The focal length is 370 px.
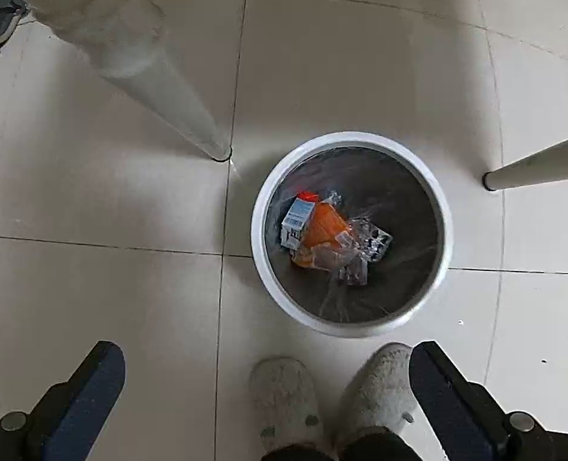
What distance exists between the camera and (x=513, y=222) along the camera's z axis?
690 mm

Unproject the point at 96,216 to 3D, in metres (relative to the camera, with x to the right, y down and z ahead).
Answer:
(-0.379, -0.030, 0.676)

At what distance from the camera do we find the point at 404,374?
2.049ft

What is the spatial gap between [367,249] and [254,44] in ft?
1.554

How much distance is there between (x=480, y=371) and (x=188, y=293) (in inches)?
25.25

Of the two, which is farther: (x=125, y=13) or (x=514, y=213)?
(x=514, y=213)

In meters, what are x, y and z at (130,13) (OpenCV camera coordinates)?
(-0.097, -0.141, 0.192)

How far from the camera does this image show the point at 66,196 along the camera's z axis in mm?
677

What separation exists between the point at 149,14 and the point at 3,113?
776mm

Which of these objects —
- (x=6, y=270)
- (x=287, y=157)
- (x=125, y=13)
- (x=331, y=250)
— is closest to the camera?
(x=125, y=13)

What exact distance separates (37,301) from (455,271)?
0.892m

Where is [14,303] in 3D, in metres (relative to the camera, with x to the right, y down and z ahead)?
(-0.614, 0.164, 0.666)

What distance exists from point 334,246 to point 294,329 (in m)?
0.197

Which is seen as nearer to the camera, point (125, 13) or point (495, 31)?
point (125, 13)

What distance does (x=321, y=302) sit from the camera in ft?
1.624

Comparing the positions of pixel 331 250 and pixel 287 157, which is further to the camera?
pixel 331 250

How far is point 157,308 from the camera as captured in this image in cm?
67.3

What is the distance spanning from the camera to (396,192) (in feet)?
1.623

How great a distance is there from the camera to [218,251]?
2.225 feet

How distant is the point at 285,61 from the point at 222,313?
1.692 feet

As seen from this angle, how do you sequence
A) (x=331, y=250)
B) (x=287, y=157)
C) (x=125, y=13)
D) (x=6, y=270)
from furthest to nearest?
1. (x=6, y=270)
2. (x=331, y=250)
3. (x=287, y=157)
4. (x=125, y=13)

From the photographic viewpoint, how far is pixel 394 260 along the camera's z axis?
54.5 cm

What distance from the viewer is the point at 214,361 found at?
2.206ft
